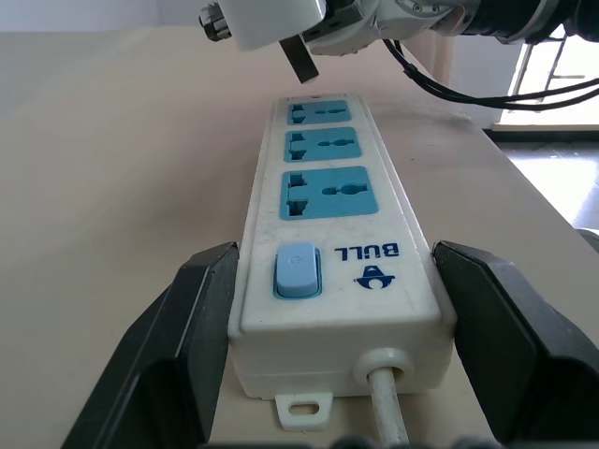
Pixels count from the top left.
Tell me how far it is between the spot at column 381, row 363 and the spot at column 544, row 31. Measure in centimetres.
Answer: They're about 28.5 centimetres apart.
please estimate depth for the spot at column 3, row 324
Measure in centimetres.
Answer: That's 13.6 centimetres.
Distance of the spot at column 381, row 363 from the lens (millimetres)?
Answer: Around 92 millimetres.
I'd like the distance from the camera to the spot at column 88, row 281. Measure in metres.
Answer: The camera is 0.152 metres from the spot at column 88, row 281.
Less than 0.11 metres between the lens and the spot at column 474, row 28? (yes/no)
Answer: no
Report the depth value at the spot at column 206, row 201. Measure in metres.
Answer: 0.196 metres.
